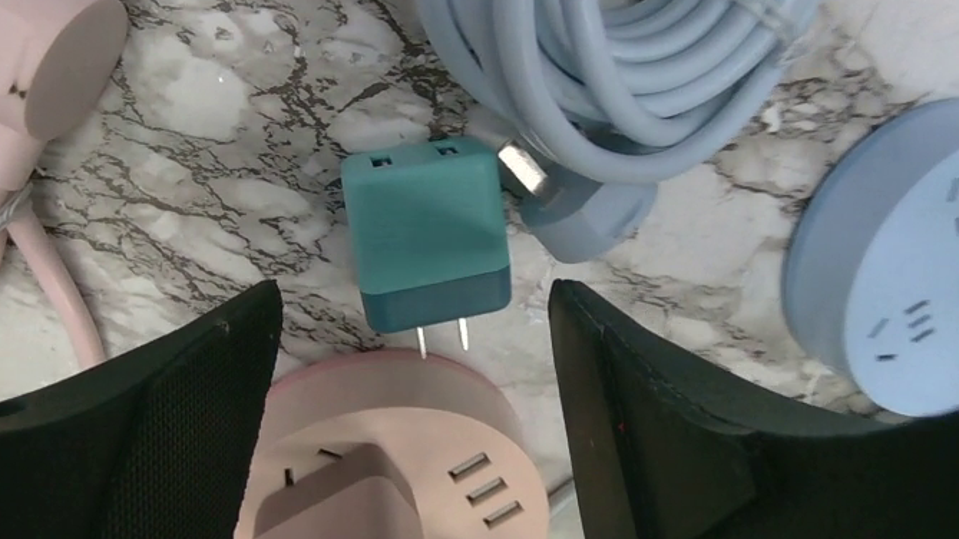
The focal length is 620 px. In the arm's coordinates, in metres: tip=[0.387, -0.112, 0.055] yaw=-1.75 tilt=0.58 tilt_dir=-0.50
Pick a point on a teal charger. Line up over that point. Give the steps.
Teal charger: at (420, 189)
Spot straight below the gripper: (406, 270)
Error right in the image ≈ 0.004 m
Error up in the image ≈ 0.021 m
Image right, in the arm's axes = (cos(yaw), sin(yaw)) = (cos(-1.75), sin(-1.75)) = (-0.178, -0.984)
Image up, in the arm's axes = (-sin(yaw), cos(yaw)) = (0.984, -0.178)
Move = error right × image right + error up × image up = 0.004 × (-0.178, -0.984) + 0.021 × (0.984, -0.178) = (0.020, -0.008) m
New position = tip + move = (0.387, -0.112) + (0.020, -0.008) = (0.407, -0.120) m
Distance to move = √(0.020² + (-0.008)²) = 0.022 m
Lined up before the move (within 0.02 m)? 0.022 ≥ 0.02, so no
